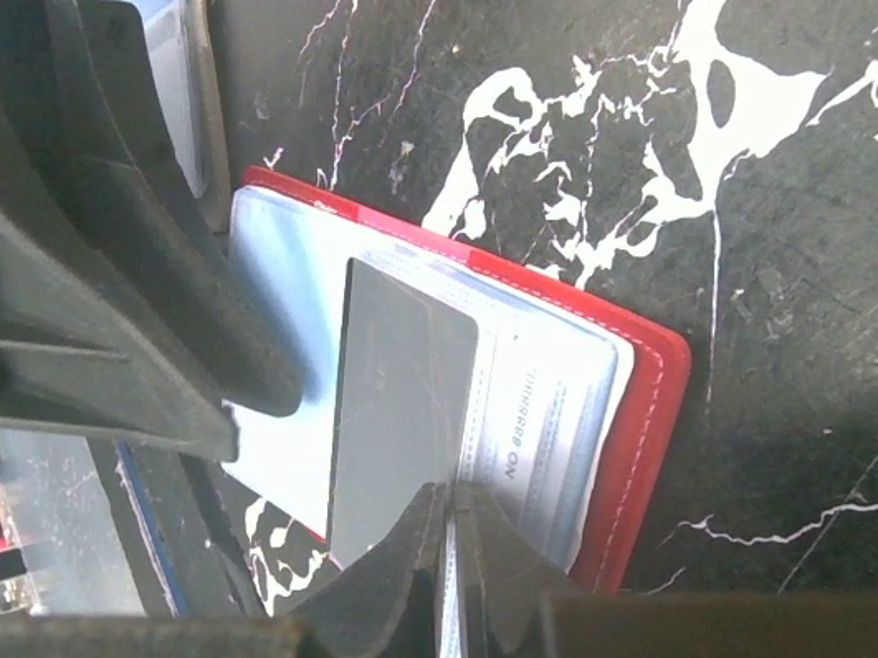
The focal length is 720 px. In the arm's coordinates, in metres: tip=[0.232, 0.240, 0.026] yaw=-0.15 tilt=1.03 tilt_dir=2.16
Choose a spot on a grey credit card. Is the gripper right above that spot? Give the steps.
Grey credit card: pixel (409, 338)
Where the gripper would land: (451, 495)
Gap right in the picture ≈ -0.019 m
Gap up in the picture ≈ 0.031 m
Picture right, in the arm's axes = (cos(yaw), sin(yaw)) = (cos(-0.15), sin(-0.15)) = (0.989, -0.149)
Picture up, in the arm's axes = (-sin(yaw), cos(yaw)) = (0.149, 0.989)
Move = gap right · picture right + gap up · picture up = -0.019 · (0.989, -0.149) + 0.031 · (0.149, 0.989) = (-0.014, 0.033) m
Goal = tip + move = (0.232, 0.240) + (-0.014, 0.033) = (0.218, 0.273) m
Length of the move = √((-0.014)² + 0.033²) = 0.036 m
Lined up (within 0.02 m)? 0.036 ≥ 0.02, so no
